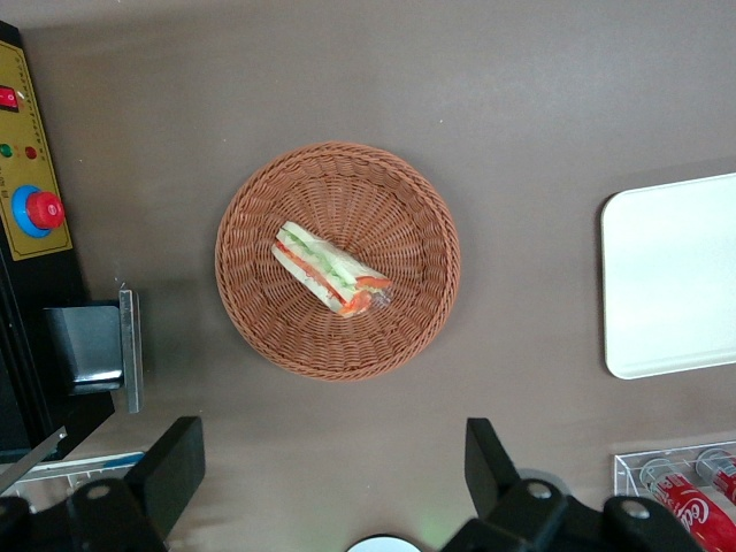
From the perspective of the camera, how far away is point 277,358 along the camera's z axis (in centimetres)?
56.2

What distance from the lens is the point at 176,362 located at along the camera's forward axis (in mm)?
622

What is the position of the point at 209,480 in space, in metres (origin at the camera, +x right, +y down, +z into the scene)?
(-0.244, 0.300, 0.672)

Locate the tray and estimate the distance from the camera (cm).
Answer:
[672, 277], 59.7 cm

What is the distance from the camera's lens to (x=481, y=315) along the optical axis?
0.610 meters

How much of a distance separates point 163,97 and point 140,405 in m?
0.376

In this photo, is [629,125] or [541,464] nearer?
[629,125]

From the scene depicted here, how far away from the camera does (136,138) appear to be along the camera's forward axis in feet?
1.791

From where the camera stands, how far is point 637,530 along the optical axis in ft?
0.294

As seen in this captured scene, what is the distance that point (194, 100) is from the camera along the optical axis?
1.758 ft

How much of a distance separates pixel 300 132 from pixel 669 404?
645mm

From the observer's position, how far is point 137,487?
112 millimetres

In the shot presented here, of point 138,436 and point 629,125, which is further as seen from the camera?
point 138,436

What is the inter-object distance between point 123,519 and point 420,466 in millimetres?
632

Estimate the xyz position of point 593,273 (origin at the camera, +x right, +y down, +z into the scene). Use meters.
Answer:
(0.299, -0.012, 0.597)

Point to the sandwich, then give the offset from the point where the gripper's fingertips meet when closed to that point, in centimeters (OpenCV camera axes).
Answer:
(330,269), offset (-3.2, -6.6, 32.3)

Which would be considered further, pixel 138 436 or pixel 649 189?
pixel 138 436

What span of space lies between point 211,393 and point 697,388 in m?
0.702

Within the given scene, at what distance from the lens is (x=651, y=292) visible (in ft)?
1.977
